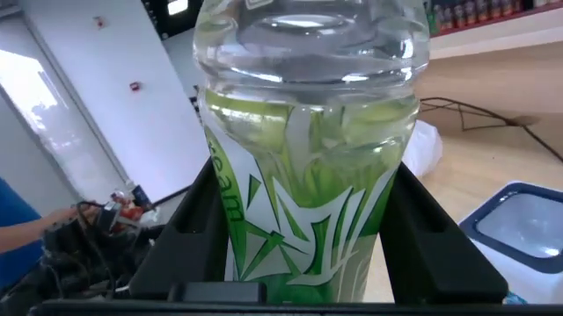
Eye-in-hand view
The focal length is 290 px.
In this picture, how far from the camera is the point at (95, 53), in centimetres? 280 centimetres, roughly.
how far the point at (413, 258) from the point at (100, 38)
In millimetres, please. I'd say 3461 millimetres.
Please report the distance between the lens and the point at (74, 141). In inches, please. The camera is 113 inches from the point at (74, 141).
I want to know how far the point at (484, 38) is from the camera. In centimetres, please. It's about 49 centimetres away.
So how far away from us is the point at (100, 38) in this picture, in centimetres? That's 279 centimetres.
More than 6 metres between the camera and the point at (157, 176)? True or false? false
